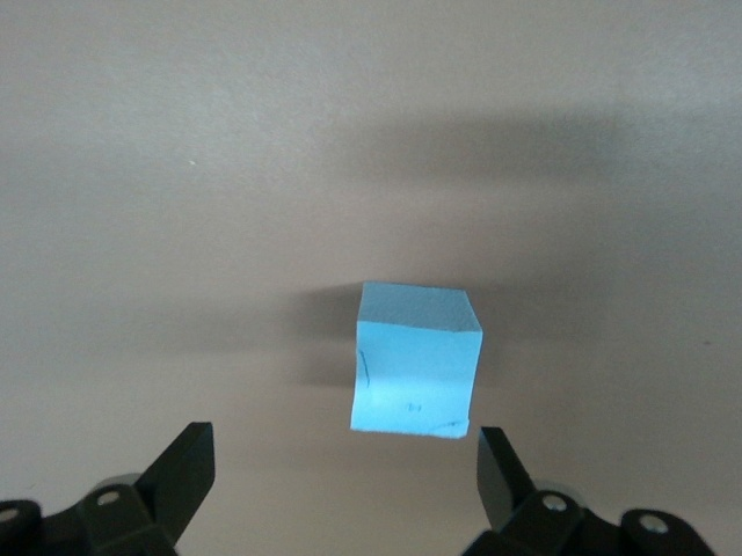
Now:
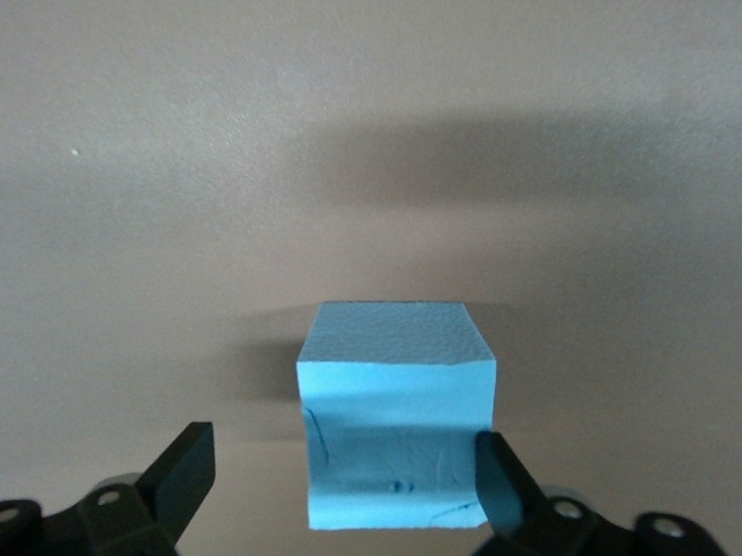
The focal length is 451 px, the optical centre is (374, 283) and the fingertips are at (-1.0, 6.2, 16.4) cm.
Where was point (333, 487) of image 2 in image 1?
[369, 403]
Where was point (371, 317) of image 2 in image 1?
[402, 296]
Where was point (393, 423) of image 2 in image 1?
[412, 366]
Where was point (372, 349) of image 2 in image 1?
[403, 317]
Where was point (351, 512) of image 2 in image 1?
[379, 421]
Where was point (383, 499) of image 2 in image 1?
[400, 414]
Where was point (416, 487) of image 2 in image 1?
[423, 408]
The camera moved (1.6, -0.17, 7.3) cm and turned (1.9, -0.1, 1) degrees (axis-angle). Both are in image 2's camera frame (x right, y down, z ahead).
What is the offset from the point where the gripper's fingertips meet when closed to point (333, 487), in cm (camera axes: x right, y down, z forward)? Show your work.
In image 1: (369, 403)
Lens distortion: small
With the camera's turn undone = (369, 403) rotated by (-1.9, 0.1, -1) degrees = (372, 419)
Parallax in y = 419 − 487 = -68 px
Pixels from centre = 419 − 283 = 136 px
Depth = (focal length × move down − pixels from centre × move ahead) / parallax = (451 × (-0.17) − 136 × 7.3) / (-68) = (-76.67 − 992.8) / (-68) = -1069.47 / (-68) = 15.7 cm
Right of the camera = (x − centre x) × depth / focal length = (333 − 374) × 15.7 / 451 = -1.4 cm
Down from the camera = (y − centre y) × depth / focal length = (487 − 283) × 15.7 / 451 = 7.1 cm
Offset = (right, down, depth) − fingertips = (-1.4, 7.1, 15.7) − (-1.0, 6.2, 16.4) = (-0.4, 0.9, -0.7) cm
Is that point where the fingertips would close? yes
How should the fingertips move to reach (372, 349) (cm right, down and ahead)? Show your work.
In image 1: (403, 317)
Lens distortion: small
With the camera's turn undone = (403, 317) rotated by (-1.9, 0.1, -1) degrees = (405, 332)
Parallax in x = 405 − 372 = 33 px
Pixels from centre = 405 − 374 = 31 px
Depth = (focal length × move right − pixels from centre × move ahead) / parallax = (451 × 1.6 − 31 × 7.3) / 33 = (721.6 − 226.3) / 33 = 495.3 / 33 = 15.0 cm
Right of the camera = (x − centre x) × depth / focal length = (372 − 374) × 15.0 / 451 = -0.1 cm
Down from the camera = (y − centre y) × depth / focal length = (349 − 283) × 15.0 / 451 = 2.2 cm
Offset = (right, down, depth) − fingertips = (-0.1, 2.2, 15.0) − (-1.0, 6.2, 16.4) = (0.9, -4.0, -1.4) cm
Is that point where the fingertips would close? no
